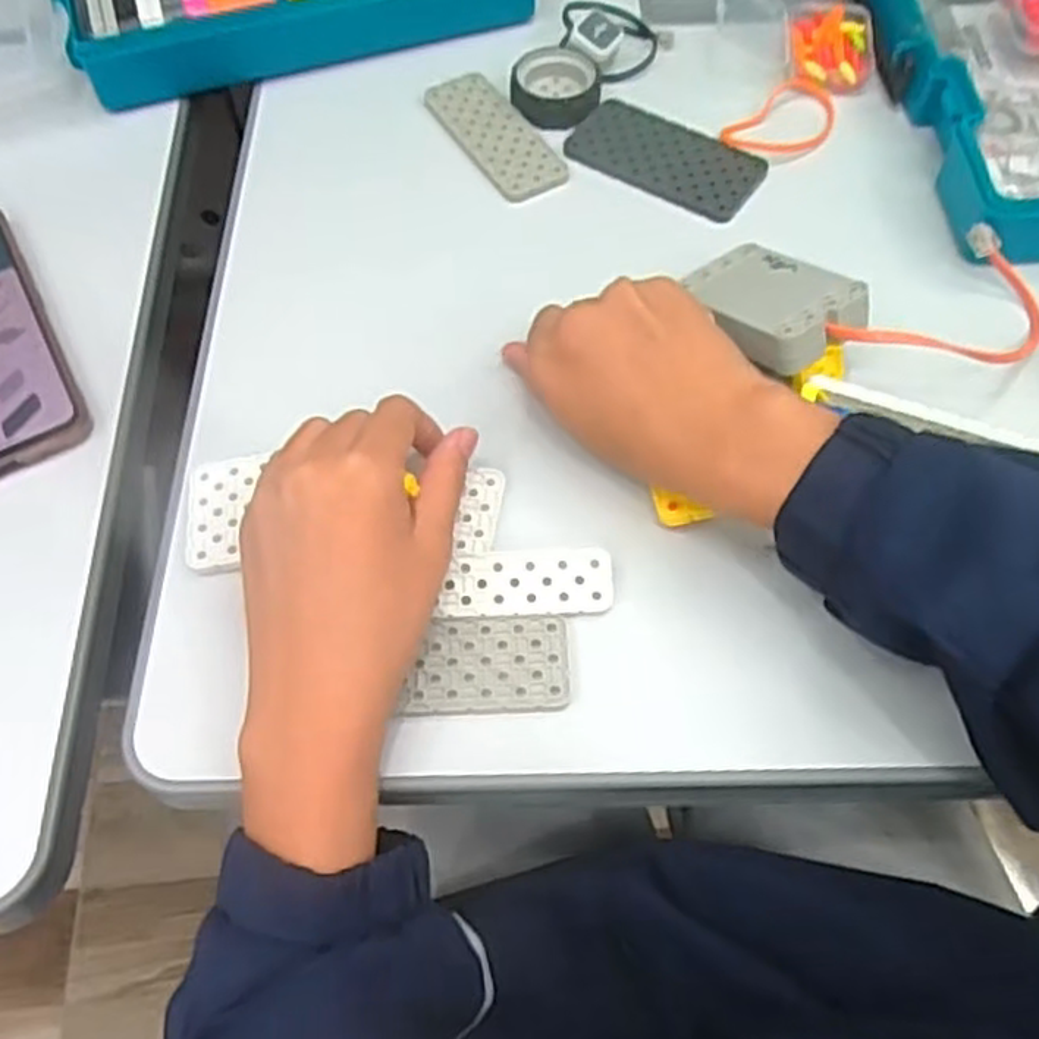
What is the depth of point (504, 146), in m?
0.512
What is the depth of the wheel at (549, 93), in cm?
52.1
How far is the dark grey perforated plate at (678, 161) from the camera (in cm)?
50.6
